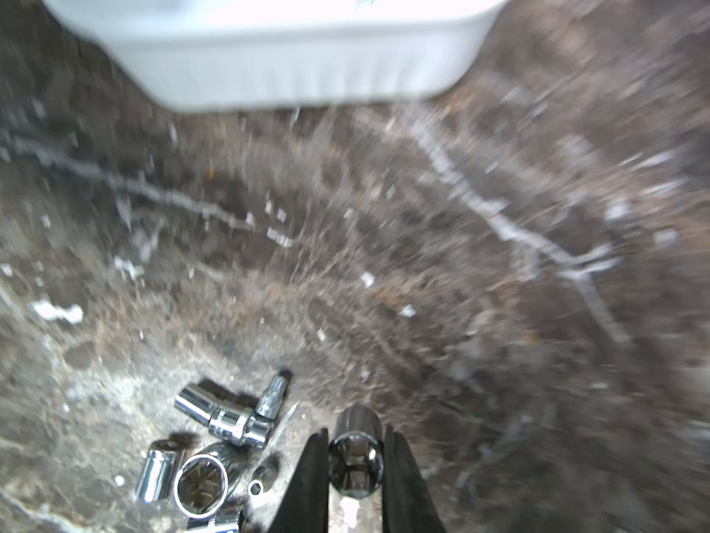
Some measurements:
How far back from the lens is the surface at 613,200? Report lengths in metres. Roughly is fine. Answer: 0.19
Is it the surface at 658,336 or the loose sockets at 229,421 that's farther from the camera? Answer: surface at 658,336
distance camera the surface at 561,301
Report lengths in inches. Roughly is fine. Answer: 7
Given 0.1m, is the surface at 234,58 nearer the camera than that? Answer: No
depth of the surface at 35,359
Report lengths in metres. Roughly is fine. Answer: 0.16
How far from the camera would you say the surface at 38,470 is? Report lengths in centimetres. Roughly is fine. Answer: 15
